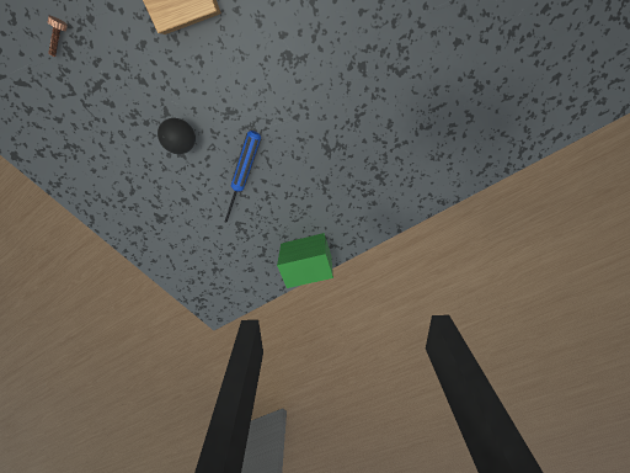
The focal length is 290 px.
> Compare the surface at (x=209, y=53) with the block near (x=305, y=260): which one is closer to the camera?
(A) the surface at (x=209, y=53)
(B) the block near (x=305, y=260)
A
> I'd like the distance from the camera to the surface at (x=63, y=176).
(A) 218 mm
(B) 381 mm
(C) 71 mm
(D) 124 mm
B
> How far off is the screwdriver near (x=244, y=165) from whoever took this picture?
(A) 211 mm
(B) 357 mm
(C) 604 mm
B
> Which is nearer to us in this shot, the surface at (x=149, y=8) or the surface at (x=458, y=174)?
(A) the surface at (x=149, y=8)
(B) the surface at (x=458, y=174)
A
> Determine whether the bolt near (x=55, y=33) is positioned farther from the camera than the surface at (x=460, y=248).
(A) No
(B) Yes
A
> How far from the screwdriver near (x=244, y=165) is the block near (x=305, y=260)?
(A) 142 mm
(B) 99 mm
A
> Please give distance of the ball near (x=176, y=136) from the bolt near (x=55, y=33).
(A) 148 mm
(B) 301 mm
A
